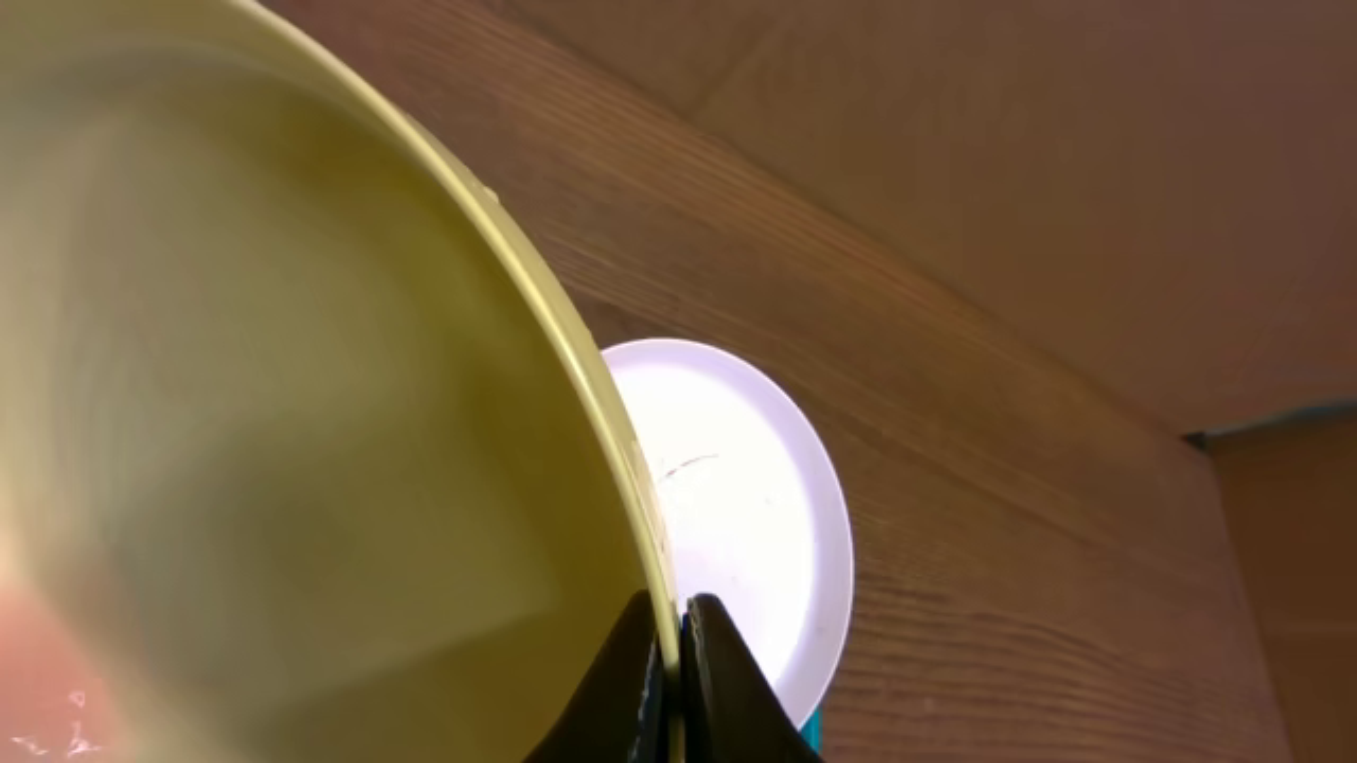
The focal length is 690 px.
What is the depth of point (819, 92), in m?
0.411
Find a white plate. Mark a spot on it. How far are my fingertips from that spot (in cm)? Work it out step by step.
Where the fingertips would meet: pixel (670, 631), depth ~ 9.5 cm
White plate: pixel (743, 469), depth ~ 33.2 cm
Ahead = object depth - fingertip depth = 33.2 - 9.5 = 23.7 cm
Right of the fingertips ~ 3.4 cm
Down from the fingertips ~ 0.9 cm
Distance = sqrt(ahead**2 + right**2 + down**2) = sqrt(23.7**2 + 3.4**2 + 0.9**2) = 24.0 cm
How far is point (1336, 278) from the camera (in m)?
0.493
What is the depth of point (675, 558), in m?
0.304
